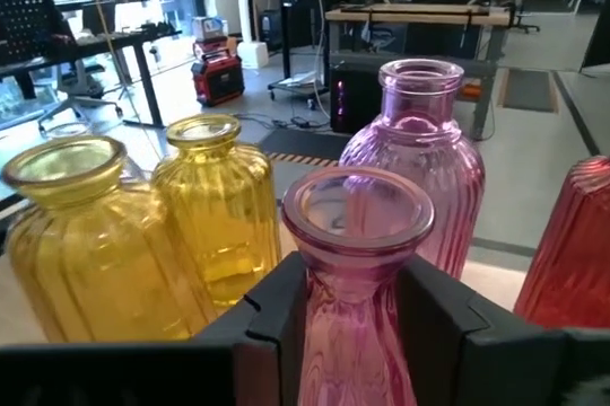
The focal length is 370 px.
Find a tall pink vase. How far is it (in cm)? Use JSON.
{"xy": [412, 144], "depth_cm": 13.5}
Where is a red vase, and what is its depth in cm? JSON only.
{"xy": [598, 277], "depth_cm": 13.9}
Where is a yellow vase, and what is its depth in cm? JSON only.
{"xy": [106, 271], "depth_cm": 12.2}
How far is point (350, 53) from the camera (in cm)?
292.1
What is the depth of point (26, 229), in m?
0.117
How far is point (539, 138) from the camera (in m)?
2.696
